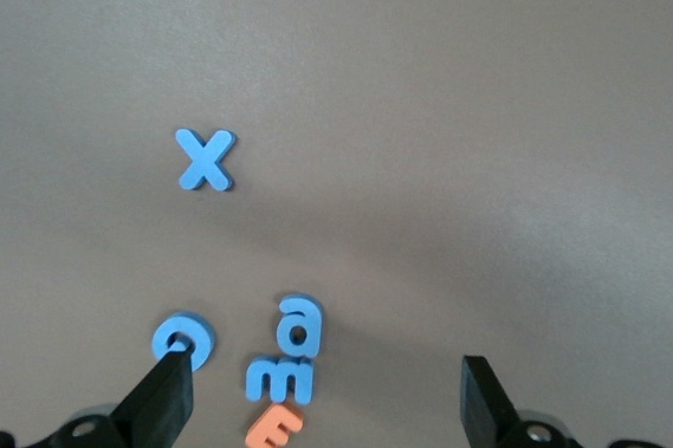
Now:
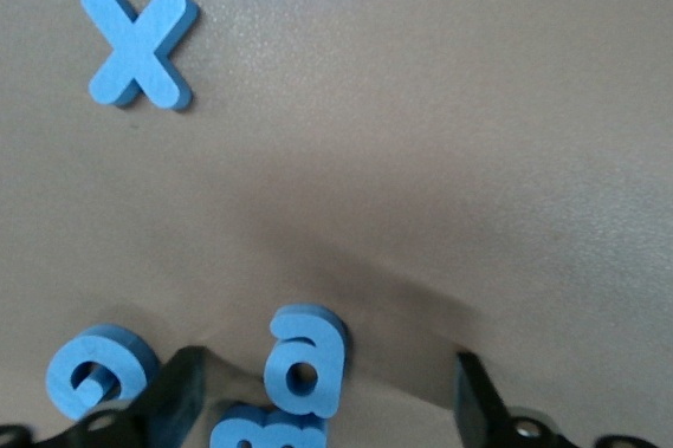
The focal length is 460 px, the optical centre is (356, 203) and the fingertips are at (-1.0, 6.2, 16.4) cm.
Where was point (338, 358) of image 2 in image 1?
[317, 322]
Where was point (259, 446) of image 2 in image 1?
[274, 376]
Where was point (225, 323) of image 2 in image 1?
[254, 306]
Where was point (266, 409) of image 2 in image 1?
[278, 354]
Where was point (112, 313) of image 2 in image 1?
[188, 304]
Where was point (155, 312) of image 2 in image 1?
[213, 302]
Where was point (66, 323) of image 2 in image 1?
[163, 310]
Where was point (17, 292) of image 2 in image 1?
[133, 294]
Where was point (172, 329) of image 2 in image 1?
[223, 311]
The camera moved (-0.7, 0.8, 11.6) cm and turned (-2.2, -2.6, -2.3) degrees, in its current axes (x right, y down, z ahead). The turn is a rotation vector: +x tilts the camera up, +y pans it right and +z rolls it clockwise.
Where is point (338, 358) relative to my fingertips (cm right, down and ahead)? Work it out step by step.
In image 1: (317, 322)
Lens distortion: small
Corrected for the turn = (317, 322) rotated by (2.2, 2.6, 2.3) degrees = (334, 302)
Parallax in y = 302 - 358 = -56 px
Pixels from centre = 302 - 203 = 99 px
Depth = (focal length · move down - pixels from centre · move ahead) / parallax = (460 · 0.8 - 99 · 11.6) / (-56) = (368 - 1148.4) / (-56) = -780.4 / (-56) = 13.9 cm
Right of the camera = (x - centre x) · depth / focal length = (338 - 356) · 13.9 / 460 = -0.5 cm
Down from the camera = (y - centre y) · depth / focal length = (358 - 203) · 13.9 / 460 = 4.7 cm
Offset = (right, down, depth) - fingertips = (-0.5, 4.7, 13.9) - (-1.0, 6.2, 16.4) = (0.5, -1.5, -2.5) cm
Between the fingers? maybe
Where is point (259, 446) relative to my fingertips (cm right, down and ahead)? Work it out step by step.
In image 1: (274, 376)
Lens distortion: small
Corrected for the turn = (274, 376) rotated by (2.2, 2.6, 2.3) degrees = (290, 352)
Parallax in y = 352 - 446 = -94 px
Pixels from centre = 352 - 203 = 149 px
Depth = (focal length · move down - pixels from centre · move ahead) / parallax = (460 · 0.8 - 149 · 11.6) / (-94) = (368 - 1728.4) / (-94) = -1360.4 / (-94) = 14.5 cm
Right of the camera = (x - centre x) · depth / focal length = (259 - 356) · 14.5 / 460 = -3.1 cm
Down from the camera = (y - centre y) · depth / focal length = (446 - 203) · 14.5 / 460 = 7.7 cm
Offset = (right, down, depth) - fingertips = (-3.1, 7.7, 14.5) - (-1.0, 6.2, 16.4) = (-2.1, 1.5, -1.9) cm
Between the fingers? maybe
